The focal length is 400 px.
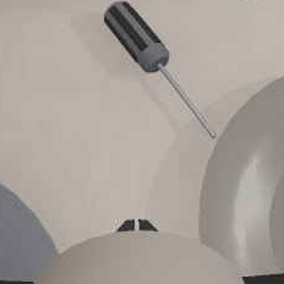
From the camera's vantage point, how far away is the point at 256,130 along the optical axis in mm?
233

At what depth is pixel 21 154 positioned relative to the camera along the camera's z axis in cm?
25.4

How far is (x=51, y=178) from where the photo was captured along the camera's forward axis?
9.72 inches

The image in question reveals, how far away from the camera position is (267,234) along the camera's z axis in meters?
0.222

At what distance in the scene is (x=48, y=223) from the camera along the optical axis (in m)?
0.237
